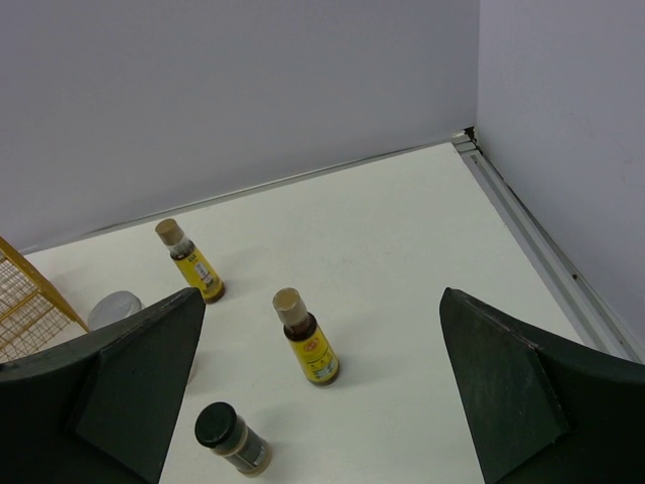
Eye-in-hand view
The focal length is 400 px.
The straight-line distance between the surface at (346,165) and the surface at (389,82) is 17.7 cm.
The extra depth of the surface at (320,298) over the surface at (627,268) is 12.1 cm.
The estimated depth of the surface at (346,165) from the camera is 79.7 cm.
